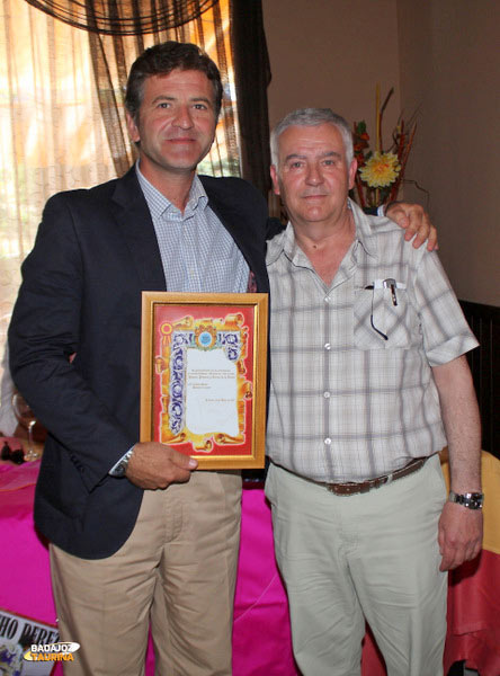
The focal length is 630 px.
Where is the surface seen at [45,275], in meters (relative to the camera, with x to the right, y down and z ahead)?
(-0.44, -0.13, 1.35)

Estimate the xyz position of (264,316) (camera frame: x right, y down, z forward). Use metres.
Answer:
(0.03, -0.05, 1.41)

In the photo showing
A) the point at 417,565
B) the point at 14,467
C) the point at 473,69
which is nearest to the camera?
the point at 417,565

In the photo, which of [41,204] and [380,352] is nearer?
[380,352]

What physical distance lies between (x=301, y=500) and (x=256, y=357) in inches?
16.3

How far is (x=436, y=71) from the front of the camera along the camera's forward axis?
12.2ft

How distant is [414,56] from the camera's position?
4039 millimetres

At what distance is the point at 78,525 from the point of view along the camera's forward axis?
1401 millimetres

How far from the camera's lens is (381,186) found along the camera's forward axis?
10.5 ft

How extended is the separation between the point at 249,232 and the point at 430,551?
36.3 inches

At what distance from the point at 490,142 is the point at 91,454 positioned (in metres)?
2.66

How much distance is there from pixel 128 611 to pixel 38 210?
3.14 meters

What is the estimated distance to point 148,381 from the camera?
53.8 inches

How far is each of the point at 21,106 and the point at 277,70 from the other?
1677 mm

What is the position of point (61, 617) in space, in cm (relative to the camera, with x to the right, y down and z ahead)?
(-45, 66, 149)

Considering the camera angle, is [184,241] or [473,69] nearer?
[184,241]

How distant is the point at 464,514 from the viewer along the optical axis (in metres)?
1.54

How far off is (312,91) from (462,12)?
114 cm

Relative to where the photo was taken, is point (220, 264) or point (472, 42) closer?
point (220, 264)

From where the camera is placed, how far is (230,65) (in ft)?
13.8

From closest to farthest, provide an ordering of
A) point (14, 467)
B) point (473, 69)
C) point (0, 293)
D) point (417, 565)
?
point (417, 565) → point (14, 467) → point (473, 69) → point (0, 293)

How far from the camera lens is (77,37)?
4.00 metres

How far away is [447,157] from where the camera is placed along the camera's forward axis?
3.65 meters
